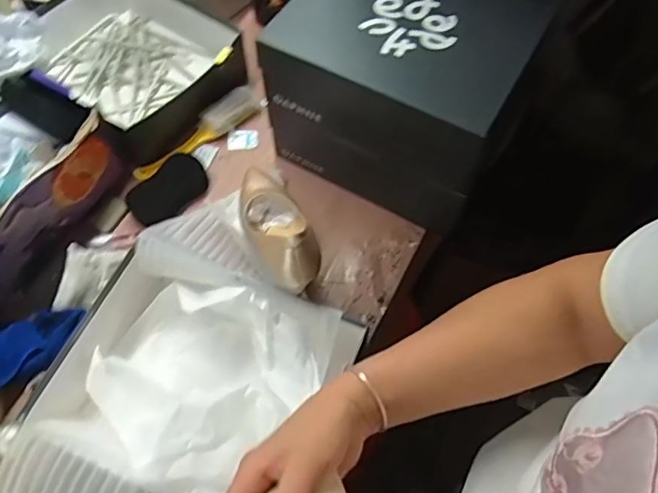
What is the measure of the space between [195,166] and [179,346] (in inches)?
10.78

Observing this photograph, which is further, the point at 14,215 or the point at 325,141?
the point at 325,141

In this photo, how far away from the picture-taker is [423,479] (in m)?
1.303

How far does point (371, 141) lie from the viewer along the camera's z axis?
71.7 cm

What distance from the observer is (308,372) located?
619mm

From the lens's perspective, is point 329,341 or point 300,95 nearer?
point 329,341

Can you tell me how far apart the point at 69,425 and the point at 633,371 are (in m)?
0.538

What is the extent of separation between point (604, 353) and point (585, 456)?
168 millimetres

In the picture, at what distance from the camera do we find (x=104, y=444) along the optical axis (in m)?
0.573

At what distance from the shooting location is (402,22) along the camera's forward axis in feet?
2.161

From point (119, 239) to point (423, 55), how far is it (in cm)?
47.3

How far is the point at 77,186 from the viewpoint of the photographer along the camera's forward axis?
2.404 ft

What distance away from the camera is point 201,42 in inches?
37.02

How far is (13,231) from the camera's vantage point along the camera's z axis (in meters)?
0.667

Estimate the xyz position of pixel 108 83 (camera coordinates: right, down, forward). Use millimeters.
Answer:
(-369, -272, 896)

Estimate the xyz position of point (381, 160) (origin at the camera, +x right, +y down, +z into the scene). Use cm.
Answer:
(7.0, -11.7, 73.7)

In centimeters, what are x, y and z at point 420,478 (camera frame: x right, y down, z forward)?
(20.8, 53.2, 130.5)

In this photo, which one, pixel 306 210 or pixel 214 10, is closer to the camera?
pixel 306 210

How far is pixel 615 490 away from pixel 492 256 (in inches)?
35.87

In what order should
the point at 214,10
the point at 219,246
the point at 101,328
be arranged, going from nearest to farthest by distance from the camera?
the point at 101,328 < the point at 219,246 < the point at 214,10

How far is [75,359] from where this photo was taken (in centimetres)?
66.4

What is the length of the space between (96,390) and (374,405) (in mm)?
357

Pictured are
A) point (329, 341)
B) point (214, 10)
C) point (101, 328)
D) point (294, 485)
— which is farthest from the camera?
point (214, 10)
